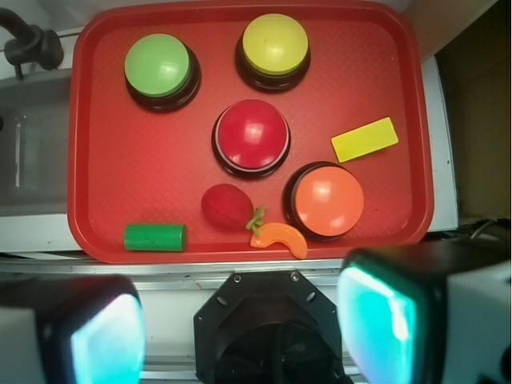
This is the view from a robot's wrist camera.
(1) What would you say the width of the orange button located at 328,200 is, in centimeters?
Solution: About 7.1 cm, judging by the image.
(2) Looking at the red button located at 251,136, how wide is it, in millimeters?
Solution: Maybe 78 mm.
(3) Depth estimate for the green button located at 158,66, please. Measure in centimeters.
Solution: I'd estimate 26.9 cm.
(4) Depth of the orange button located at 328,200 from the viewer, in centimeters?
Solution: Approximately 26.4 cm.
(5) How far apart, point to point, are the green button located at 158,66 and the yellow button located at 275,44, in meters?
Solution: It's about 0.124 m.
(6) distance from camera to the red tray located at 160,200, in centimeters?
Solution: 29.1 cm from the camera.
